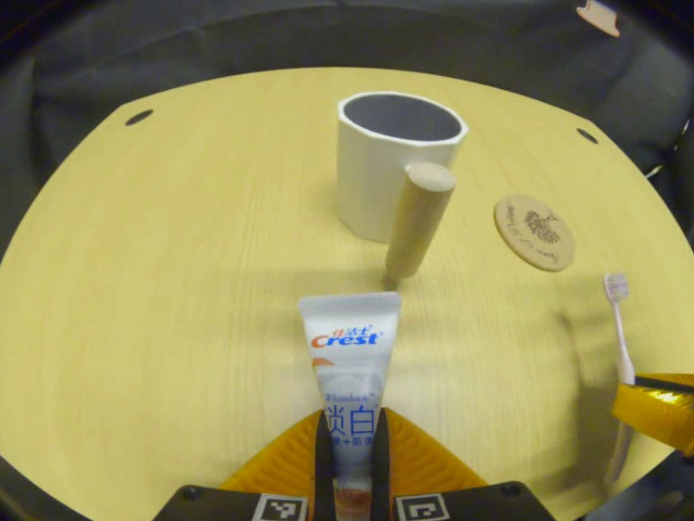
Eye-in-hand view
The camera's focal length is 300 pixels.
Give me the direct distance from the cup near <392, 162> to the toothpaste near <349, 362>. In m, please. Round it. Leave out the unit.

0.13

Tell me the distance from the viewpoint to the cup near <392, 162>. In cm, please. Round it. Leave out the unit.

16

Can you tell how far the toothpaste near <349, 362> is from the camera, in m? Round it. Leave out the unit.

0.13

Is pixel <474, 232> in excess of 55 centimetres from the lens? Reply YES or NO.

NO.

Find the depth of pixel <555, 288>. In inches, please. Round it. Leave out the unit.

9

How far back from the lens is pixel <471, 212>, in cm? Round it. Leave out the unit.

26

